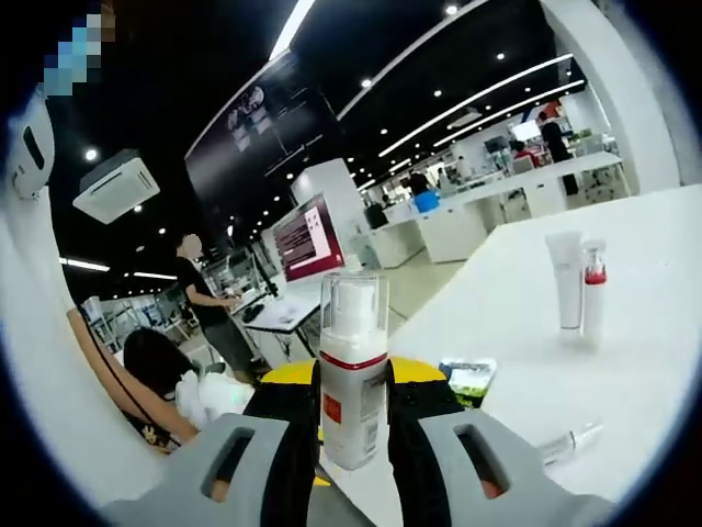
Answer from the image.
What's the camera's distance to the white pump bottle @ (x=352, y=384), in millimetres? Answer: ~93 millimetres
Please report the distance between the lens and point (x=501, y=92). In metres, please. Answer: ~3.439 metres
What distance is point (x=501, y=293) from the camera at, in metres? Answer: ~0.487 metres
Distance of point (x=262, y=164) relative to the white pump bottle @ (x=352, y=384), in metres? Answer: ~0.667 metres
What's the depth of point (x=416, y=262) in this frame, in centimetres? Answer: ~370.7 centimetres
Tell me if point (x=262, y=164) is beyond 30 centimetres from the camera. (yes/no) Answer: yes
